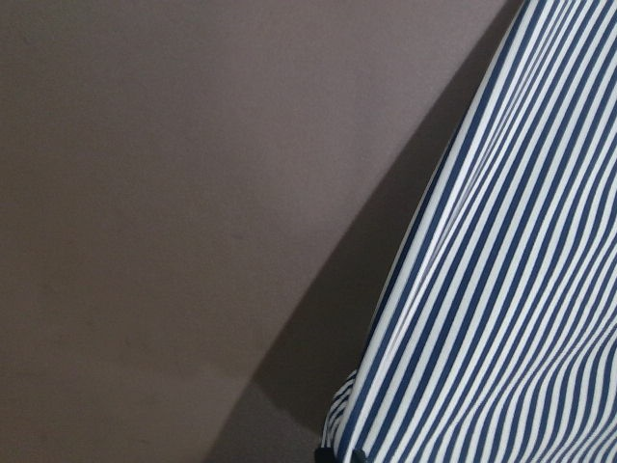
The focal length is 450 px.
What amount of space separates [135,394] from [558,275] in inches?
7.29

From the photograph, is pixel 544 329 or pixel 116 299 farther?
pixel 544 329

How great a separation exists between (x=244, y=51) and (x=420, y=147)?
8.4 centimetres

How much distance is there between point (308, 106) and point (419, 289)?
0.088 metres

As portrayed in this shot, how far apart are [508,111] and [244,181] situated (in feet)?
0.387

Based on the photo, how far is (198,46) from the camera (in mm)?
180

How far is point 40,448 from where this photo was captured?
170 mm

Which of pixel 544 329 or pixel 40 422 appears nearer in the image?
pixel 40 422

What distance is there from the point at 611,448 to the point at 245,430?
0.544ft

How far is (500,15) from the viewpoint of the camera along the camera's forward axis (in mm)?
202

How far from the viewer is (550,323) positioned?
0.196m

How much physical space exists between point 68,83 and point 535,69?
19.6 centimetres

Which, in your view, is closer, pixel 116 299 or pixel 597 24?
pixel 116 299

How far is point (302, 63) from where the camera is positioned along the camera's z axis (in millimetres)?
187

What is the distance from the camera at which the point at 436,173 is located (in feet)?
0.611

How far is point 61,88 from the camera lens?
0.565 ft

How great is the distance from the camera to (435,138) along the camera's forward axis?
19.6 centimetres

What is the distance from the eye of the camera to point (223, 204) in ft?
0.596

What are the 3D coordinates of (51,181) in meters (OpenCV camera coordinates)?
(-0.099, -0.020, 0.171)

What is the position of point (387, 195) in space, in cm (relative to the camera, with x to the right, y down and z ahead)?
(3.4, -1.7, 19.3)

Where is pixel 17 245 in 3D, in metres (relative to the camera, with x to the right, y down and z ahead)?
(-0.110, 0.004, 0.170)
